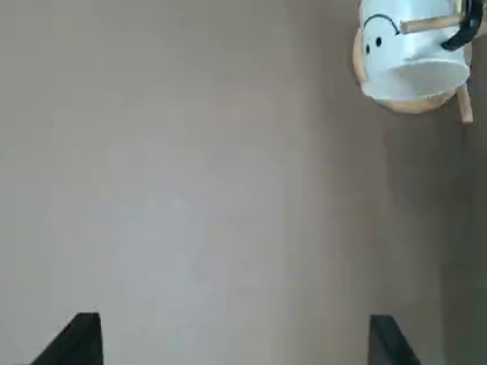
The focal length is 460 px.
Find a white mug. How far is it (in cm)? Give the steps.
Position in the image: (407, 66)
Opposite edges: (362, 38), (473, 36)
Apparent span = √((473 - 362)² + (38 - 36)²) = 111 px
Actual span ≈ 9.6 cm
Depth = focal length · actual span / apparent span = 460 · 9.6 / 111 = 39.8 cm
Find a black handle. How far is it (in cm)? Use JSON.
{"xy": [469, 25], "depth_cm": 35.7}
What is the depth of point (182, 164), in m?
0.60
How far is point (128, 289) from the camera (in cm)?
62.1
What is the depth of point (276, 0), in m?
0.58
